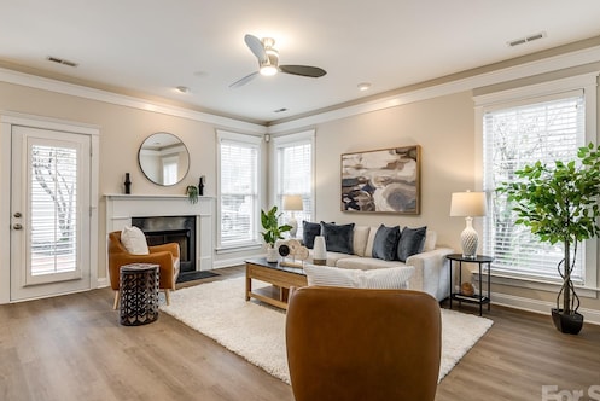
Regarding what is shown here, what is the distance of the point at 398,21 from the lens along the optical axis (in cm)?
322

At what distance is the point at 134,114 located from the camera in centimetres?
516

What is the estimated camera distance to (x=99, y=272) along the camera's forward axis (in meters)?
4.79

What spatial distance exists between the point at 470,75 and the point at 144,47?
3.88m

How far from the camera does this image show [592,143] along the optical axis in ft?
11.8

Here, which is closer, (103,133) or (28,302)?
(28,302)

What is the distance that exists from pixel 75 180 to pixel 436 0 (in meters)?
4.66

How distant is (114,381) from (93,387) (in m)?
0.13

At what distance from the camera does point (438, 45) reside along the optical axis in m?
3.75

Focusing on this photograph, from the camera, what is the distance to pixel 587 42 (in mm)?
3703

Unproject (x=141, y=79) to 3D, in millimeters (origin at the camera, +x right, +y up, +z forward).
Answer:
(-2158, 1649, 4580)

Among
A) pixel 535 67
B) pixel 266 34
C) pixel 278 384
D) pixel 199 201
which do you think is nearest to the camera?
pixel 278 384

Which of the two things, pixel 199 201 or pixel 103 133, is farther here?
pixel 199 201

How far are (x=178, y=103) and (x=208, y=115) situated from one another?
0.60 meters

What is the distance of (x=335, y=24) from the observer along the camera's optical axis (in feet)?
10.7

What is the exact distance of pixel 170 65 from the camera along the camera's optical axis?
4.13 m

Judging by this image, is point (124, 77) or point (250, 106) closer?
point (124, 77)

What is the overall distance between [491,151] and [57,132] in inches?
216

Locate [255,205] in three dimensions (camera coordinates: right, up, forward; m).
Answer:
(-0.91, -0.11, 6.90)

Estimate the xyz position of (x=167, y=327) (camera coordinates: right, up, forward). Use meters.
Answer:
(-1.32, -1.25, 3.35)

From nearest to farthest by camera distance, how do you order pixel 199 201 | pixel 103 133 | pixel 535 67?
pixel 535 67 < pixel 103 133 < pixel 199 201

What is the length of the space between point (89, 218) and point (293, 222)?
9.63 ft

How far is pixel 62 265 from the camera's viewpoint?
439cm
